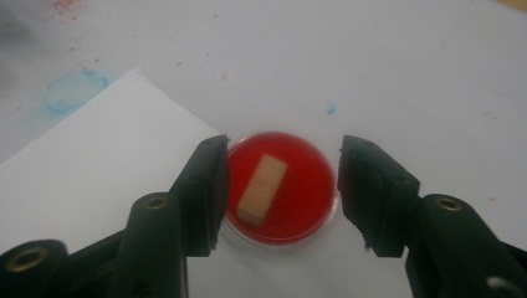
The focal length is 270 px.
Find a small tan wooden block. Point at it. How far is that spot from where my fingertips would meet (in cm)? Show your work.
Where the fingertips would meet: pixel (284, 164), depth ≈ 11.2 cm
Small tan wooden block: pixel (262, 188), depth ≈ 14.8 cm
Forward = object depth - fingertip depth = 14.8 - 11.2 = 3.6 cm
Right of the fingertips ≈ -0.9 cm
Down from the fingertips ≈ 1.5 cm
Straight-line distance = √(forward² + right² + down²) = √(3.6² + (-0.9)² + 1.5²) = 4.0 cm
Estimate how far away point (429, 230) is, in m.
0.062
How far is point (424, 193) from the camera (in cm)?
19.2
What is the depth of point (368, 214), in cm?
8.3
